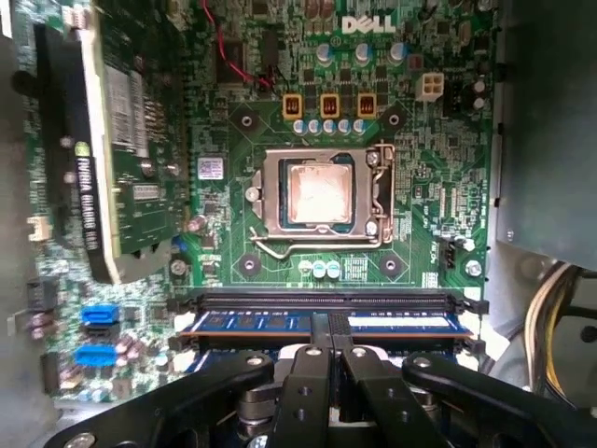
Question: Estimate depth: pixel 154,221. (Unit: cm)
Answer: 15 cm

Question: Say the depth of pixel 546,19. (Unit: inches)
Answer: 6 in

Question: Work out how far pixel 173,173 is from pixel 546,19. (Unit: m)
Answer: 0.18 m

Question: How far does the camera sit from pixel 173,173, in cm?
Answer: 17 cm

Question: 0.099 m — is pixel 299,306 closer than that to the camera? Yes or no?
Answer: no

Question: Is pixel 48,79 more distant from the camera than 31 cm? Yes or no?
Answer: no

